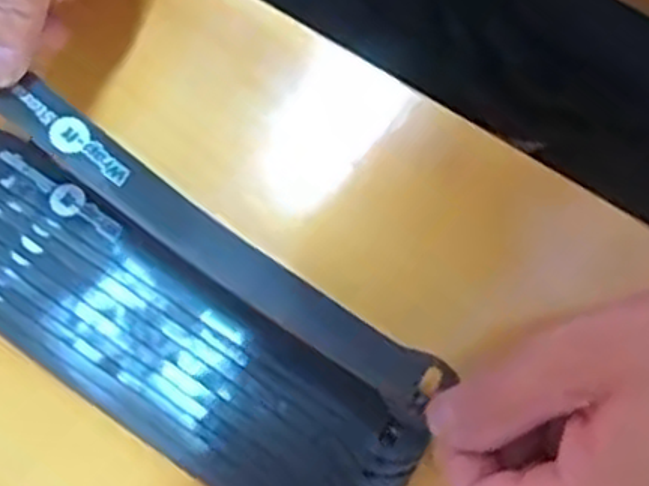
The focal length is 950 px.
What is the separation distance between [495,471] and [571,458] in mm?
34

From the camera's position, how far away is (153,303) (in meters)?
0.354

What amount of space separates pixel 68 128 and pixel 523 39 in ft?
0.668

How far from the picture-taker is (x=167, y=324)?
35.4 cm

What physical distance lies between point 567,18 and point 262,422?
217mm

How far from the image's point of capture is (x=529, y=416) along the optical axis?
28.8 centimetres

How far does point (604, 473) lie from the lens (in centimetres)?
26.2

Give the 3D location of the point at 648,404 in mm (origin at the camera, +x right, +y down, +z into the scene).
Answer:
(87, 43, 260)

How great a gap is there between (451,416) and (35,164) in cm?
18.1

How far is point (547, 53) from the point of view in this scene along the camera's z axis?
41.2cm

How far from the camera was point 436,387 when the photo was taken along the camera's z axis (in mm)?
325

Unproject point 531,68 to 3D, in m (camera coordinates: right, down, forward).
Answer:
(0.090, -0.076, 0.411)

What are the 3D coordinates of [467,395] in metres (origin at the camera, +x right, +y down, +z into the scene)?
(0.046, 0.048, 0.307)

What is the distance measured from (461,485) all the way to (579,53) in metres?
0.203

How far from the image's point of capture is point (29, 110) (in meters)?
0.317

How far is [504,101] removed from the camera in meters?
0.409

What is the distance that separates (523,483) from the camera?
0.282m

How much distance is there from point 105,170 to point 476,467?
15.6 centimetres
